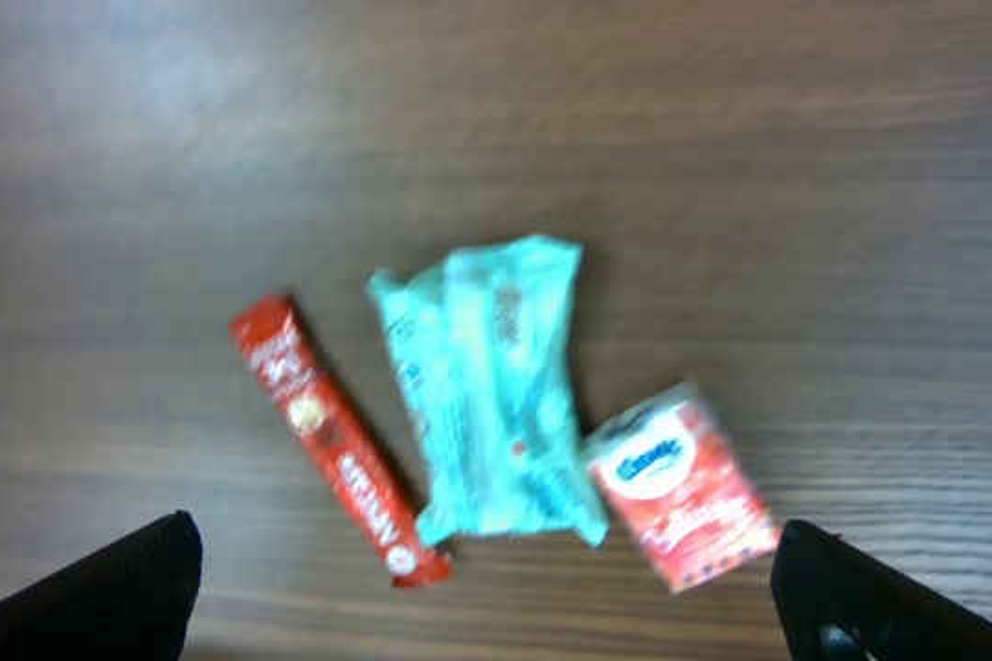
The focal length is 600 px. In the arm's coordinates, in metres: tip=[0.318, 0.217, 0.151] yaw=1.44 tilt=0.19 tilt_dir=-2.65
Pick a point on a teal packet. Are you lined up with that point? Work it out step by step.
Teal packet: at (478, 314)
Where the gripper would land: (528, 327)
Error right in the picture ≈ -0.019 m
Error up in the picture ≈ 0.005 m
Picture right, in the arm's axes = (cos(yaw), sin(yaw)) = (cos(1.44), sin(1.44)) = (0.130, 0.991)
Picture up, in the arm's axes = (-sin(yaw), cos(yaw)) = (-0.991, 0.130)
Move = error right × picture right + error up × picture up = -0.019 × (0.130, 0.991) + 0.005 × (-0.991, 0.130) = (-0.007, -0.018) m
Goal = tip + move = (0.318, 0.217) + (-0.007, -0.018) = (0.311, 0.199) m
Length of the move = √((-0.007)² + (-0.018)²) = 0.019 m
Lined up (within 0.02 m)? 0.019 < 0.02, so yes
